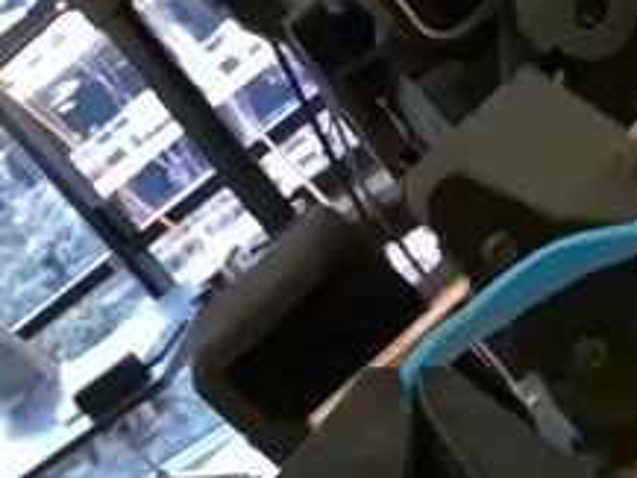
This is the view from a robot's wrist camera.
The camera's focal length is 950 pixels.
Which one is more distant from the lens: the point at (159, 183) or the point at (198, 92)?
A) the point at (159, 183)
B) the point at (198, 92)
A
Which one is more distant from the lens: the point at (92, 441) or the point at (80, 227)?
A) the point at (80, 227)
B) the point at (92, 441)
A
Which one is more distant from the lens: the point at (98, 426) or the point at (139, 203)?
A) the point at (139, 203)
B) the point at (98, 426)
A
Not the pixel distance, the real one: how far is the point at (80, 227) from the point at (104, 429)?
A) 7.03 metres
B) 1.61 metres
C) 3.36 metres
B
